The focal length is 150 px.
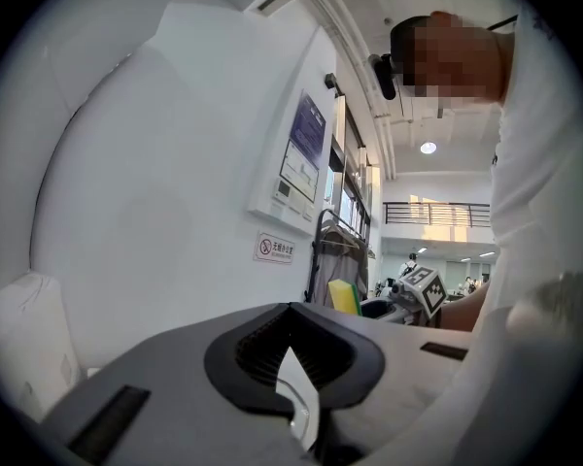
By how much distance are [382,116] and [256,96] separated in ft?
12.618

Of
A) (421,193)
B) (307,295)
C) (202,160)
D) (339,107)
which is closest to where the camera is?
(202,160)

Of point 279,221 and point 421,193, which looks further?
point 421,193

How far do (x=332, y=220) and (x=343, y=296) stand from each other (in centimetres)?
81.9

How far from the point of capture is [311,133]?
0.769 meters

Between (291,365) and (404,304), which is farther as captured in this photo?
(291,365)

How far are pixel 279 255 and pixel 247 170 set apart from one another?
1.321 feet

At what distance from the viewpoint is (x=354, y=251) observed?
0.988 meters

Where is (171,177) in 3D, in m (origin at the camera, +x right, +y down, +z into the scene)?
(-0.326, -0.151, 0.316)

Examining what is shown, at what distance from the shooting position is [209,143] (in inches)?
15.19

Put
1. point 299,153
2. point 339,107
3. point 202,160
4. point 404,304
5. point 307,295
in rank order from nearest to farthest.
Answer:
1. point 404,304
2. point 202,160
3. point 299,153
4. point 307,295
5. point 339,107

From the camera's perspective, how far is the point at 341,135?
2.033m

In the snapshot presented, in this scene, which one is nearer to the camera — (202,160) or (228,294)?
(202,160)

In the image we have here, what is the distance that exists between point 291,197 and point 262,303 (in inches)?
19.66

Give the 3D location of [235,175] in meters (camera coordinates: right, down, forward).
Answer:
(-0.199, -0.207, 0.482)

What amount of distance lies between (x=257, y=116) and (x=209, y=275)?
651 millimetres

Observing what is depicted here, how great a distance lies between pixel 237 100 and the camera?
0.429 metres

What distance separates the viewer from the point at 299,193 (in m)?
0.710

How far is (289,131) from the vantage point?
0.620m

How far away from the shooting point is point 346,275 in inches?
38.24

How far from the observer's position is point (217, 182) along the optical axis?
1.410ft

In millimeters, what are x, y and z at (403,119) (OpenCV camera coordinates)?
(3209, -3190, 2919)

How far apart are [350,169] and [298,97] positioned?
180.8 cm
